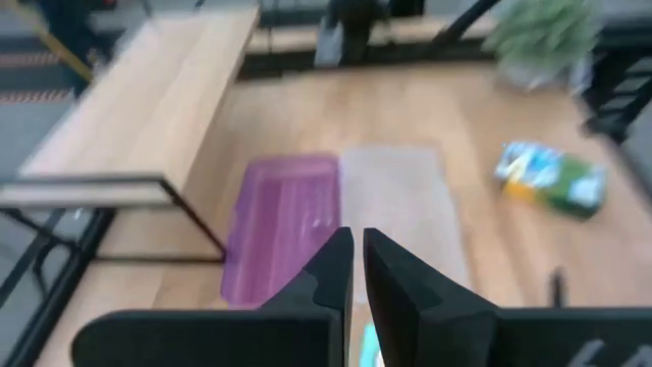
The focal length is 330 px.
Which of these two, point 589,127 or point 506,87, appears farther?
point 506,87

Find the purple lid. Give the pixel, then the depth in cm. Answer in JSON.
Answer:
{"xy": [280, 229], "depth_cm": 43.2}

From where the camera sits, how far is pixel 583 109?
0.517m

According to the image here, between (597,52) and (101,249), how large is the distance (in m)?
0.892

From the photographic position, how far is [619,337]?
0.117 feet

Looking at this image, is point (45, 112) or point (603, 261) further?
point (45, 112)

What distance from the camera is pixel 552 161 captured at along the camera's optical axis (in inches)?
16.71

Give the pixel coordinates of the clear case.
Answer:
(401, 208)

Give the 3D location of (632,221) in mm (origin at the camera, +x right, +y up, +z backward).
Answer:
(363, -42, -390)

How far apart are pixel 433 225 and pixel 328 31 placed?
1.482 ft

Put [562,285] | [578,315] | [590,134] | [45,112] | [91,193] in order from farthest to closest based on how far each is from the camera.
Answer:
[45,112] > [590,134] > [562,285] > [91,193] > [578,315]

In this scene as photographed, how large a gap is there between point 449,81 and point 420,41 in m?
0.111

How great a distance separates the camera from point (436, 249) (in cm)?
39.3

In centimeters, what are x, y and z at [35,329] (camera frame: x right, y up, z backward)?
(-33.1, -16.1, -36.9)

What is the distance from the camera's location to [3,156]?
6.198ft

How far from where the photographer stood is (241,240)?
0.421 meters

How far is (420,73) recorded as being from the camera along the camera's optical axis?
0.619m

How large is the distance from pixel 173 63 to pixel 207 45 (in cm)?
5.7

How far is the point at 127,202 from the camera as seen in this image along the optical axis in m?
0.303
